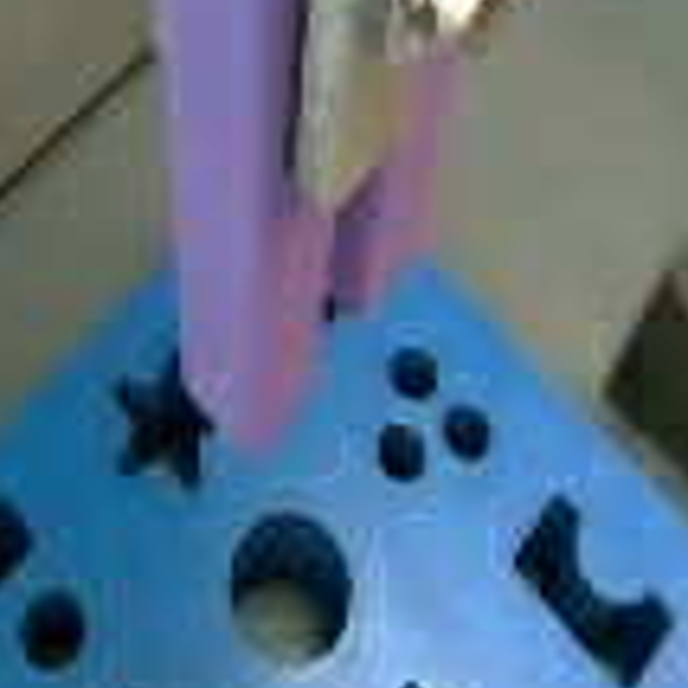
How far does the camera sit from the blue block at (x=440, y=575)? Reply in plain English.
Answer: Somewhere near 14 inches.
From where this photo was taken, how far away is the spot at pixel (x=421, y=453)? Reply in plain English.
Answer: The camera is 15 inches from the spot at pixel (x=421, y=453).
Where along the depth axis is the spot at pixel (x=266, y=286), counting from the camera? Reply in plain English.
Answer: Depth: 6 inches.
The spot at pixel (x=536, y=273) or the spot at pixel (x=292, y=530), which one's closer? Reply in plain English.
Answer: Pretty sure it's the spot at pixel (x=292, y=530).
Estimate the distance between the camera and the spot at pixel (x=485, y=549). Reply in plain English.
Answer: The spot at pixel (x=485, y=549) sits about 15 inches away.
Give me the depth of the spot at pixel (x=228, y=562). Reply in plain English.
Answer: 14 inches or so.
